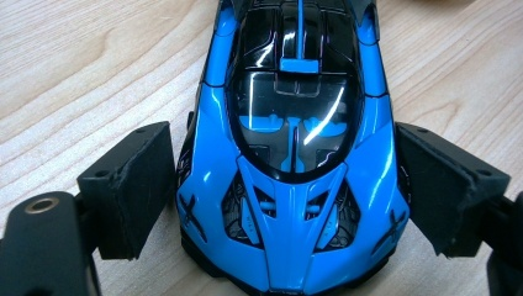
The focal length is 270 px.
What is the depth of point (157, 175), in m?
0.077
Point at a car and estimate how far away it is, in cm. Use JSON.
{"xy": [292, 205], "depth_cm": 7.3}
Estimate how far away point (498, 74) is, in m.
0.124
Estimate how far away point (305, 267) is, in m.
0.069
